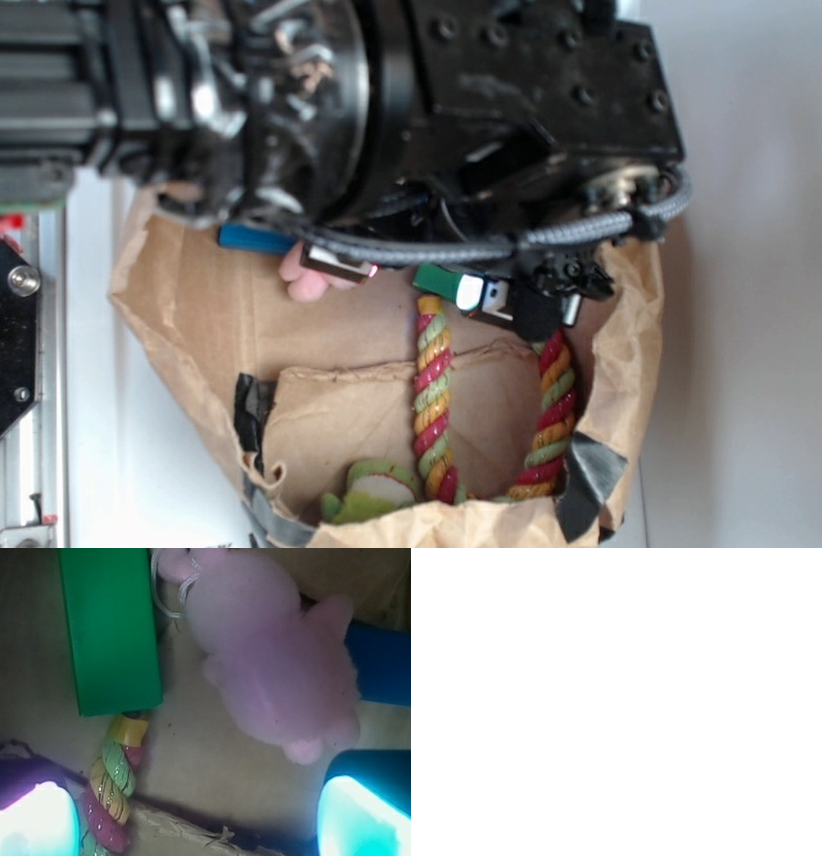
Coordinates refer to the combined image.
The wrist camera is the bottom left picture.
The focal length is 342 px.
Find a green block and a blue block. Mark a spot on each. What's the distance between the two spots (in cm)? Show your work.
Green block: pixel (110, 620), depth ≈ 11.7 cm
Blue block: pixel (389, 663), depth ≈ 13.4 cm
Gap in the image plane ≈ 10.9 cm
Depth gap = 13.4 - 11.7 = 1.7 cm
Total distance = sqrt(gap in the image plane^2 + depth gap^2) = sqrt(10.9^2 + 1.7^2) = 11.0 cm
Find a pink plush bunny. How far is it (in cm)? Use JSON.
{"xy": [270, 652], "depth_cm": 10.5}
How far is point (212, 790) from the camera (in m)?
0.142
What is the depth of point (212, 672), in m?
0.119
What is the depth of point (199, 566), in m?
0.117
